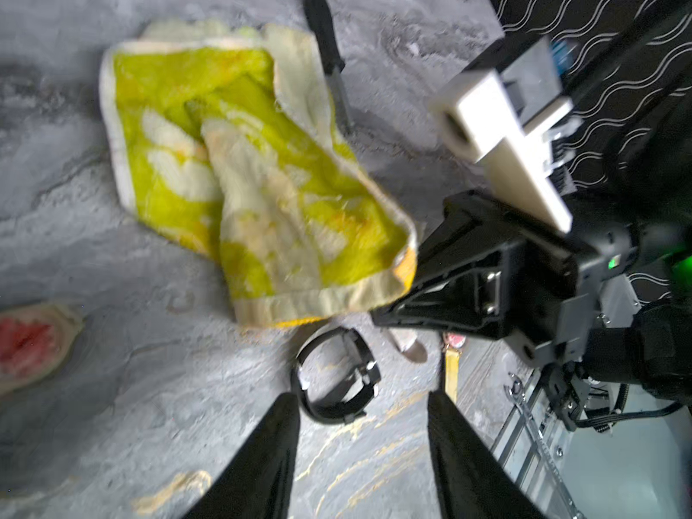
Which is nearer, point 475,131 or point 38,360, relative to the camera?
point 475,131

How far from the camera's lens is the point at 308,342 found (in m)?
0.22

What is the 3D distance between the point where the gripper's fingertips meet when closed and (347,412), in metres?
0.11

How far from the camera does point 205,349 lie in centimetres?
18.8

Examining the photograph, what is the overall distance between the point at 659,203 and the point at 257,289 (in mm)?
224

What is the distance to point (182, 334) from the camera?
18.3 cm

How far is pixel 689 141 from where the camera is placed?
12.2 cm

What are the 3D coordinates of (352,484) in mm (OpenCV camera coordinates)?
(5, 148, 213)

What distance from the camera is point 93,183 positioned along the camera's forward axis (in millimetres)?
178

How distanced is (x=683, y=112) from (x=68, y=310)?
1.030ft

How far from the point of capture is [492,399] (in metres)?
0.30

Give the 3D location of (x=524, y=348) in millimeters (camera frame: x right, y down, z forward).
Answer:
(99, 46, 156)

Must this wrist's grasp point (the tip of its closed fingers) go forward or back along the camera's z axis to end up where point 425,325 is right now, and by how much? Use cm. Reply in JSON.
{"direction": "forward", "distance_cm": 7.7}

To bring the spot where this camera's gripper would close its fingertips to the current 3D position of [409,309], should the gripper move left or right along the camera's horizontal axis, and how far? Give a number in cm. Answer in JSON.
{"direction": "right", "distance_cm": 3.1}

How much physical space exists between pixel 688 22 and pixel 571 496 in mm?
631

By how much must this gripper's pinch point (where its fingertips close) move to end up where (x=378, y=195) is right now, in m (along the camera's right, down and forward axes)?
(0.011, -0.079, 0.058)

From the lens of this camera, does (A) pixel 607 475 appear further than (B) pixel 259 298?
Yes

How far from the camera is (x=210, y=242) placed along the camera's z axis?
193mm

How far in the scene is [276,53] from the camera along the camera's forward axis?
24.5 centimetres

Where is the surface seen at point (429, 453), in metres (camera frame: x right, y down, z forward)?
(0.071, 0.153, 0.247)

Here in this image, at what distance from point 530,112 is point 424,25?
36.6cm

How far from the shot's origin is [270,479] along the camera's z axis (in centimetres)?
7.5

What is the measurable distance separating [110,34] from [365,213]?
0.688 feet

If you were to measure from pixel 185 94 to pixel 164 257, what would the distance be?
100 mm

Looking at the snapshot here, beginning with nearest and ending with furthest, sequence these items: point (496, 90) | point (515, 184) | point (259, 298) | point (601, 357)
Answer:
point (496, 90), point (515, 184), point (259, 298), point (601, 357)

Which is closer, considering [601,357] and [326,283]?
[326,283]

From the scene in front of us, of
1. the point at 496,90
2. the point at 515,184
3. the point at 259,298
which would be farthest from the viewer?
the point at 259,298
